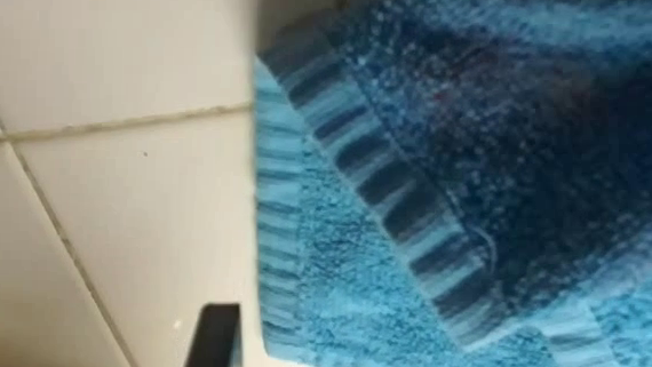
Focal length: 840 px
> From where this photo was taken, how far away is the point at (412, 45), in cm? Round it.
18 cm
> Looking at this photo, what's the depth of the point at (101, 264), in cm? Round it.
27 cm
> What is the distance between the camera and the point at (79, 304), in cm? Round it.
28 cm
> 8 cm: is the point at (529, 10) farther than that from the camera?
Yes
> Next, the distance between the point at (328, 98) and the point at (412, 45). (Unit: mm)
22 mm
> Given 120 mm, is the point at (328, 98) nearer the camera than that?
No
